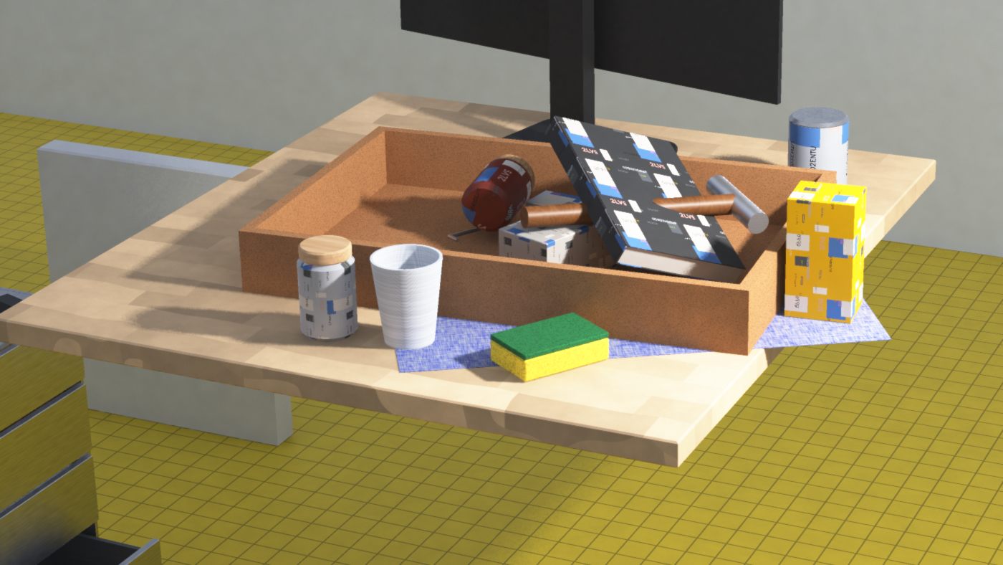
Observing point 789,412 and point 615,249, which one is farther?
point 789,412

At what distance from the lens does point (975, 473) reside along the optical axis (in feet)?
14.123

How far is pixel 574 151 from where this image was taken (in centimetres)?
268.2

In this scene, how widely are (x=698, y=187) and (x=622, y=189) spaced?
22.0 cm

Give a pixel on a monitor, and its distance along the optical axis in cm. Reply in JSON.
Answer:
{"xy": [620, 43], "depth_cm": 301.2}

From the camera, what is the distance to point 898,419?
4529 millimetres

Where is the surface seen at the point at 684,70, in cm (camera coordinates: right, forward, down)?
(23.3, 296.2, -26.9)

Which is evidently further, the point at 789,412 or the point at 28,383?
the point at 789,412

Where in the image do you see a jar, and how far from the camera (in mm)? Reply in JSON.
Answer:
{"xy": [498, 193], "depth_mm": 2765}

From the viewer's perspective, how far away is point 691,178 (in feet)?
9.367

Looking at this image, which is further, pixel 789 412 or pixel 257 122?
pixel 257 122

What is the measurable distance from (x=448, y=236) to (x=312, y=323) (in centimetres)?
33.5

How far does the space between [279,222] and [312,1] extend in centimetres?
326.2

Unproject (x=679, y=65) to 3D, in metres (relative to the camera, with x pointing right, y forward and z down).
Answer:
(0.227, 2.964, -0.276)

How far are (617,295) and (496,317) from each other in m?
0.148

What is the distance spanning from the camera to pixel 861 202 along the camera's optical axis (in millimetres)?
2537

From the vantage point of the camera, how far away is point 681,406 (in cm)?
236.7

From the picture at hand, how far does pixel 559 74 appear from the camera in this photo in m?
3.059

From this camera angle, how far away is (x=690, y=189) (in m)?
2.739
